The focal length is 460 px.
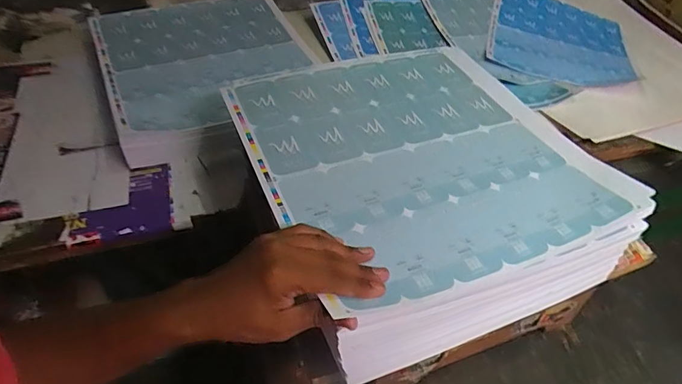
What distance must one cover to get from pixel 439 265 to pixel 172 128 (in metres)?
0.492

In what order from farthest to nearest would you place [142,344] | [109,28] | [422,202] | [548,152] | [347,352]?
[109,28], [548,152], [422,202], [347,352], [142,344]

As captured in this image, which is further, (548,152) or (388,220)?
(548,152)

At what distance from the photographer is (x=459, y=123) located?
1.922 feet

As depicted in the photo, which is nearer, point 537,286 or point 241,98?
point 537,286

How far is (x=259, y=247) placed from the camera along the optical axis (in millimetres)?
378

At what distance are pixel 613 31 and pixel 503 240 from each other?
40.23 inches

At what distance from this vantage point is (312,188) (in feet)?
1.618

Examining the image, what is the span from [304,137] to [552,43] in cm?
81.7

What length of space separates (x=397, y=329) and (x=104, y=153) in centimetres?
58.7

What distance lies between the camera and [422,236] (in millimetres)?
444

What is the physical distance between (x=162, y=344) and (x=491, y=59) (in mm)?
885

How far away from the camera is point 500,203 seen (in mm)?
478

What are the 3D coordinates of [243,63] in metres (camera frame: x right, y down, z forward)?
(-0.180, -0.239, 0.869)

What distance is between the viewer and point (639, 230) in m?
0.490

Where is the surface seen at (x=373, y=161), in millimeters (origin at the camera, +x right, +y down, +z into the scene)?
(38, -36, 529)

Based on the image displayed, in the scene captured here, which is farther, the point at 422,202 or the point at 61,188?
the point at 61,188

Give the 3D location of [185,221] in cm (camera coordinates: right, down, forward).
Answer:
(-22.2, 4.2, 67.6)

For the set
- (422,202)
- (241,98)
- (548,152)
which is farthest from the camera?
(241,98)

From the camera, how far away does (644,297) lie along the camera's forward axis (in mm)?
732

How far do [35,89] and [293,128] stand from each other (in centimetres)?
63.1

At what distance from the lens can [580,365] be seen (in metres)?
0.644

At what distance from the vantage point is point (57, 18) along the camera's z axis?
3.508ft
